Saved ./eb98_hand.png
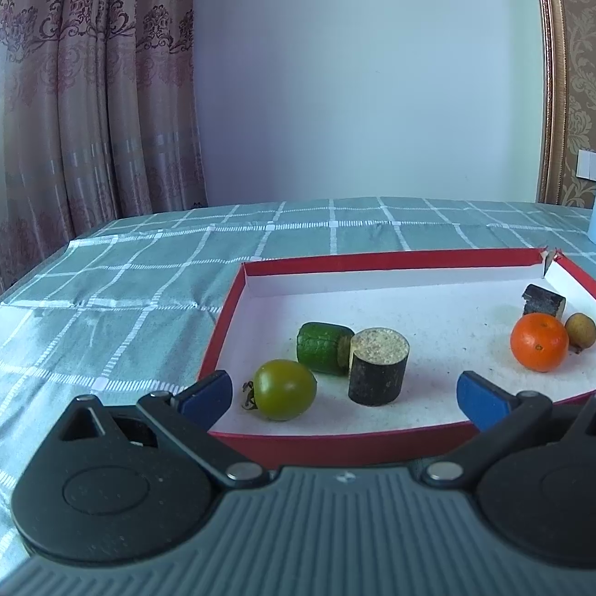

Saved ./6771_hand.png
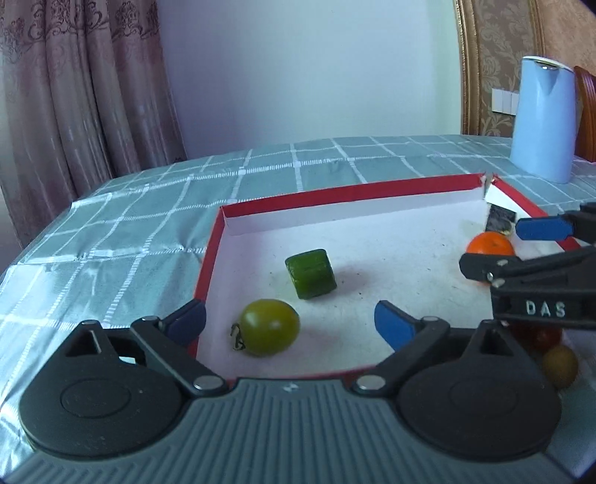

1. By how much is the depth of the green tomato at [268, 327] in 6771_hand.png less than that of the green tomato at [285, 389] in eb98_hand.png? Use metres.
0.027 m
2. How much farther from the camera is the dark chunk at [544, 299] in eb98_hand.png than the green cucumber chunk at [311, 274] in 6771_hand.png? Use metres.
0.057 m
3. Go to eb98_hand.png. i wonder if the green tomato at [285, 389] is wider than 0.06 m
no
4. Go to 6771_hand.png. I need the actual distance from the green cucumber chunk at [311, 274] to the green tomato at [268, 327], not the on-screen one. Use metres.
0.051 m
